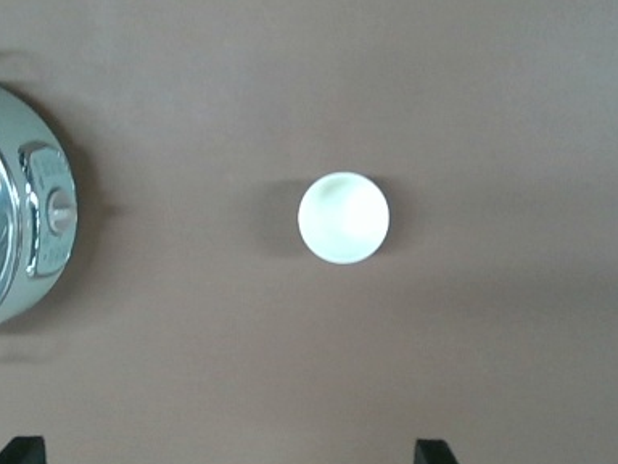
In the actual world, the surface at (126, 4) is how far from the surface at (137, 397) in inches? 15.9 inches
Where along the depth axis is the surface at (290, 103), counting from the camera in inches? 23.8 inches
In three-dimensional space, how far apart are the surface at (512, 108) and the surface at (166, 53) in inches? 13.2 inches
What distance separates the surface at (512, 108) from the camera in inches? 23.6 inches
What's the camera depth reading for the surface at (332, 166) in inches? 24.1 inches
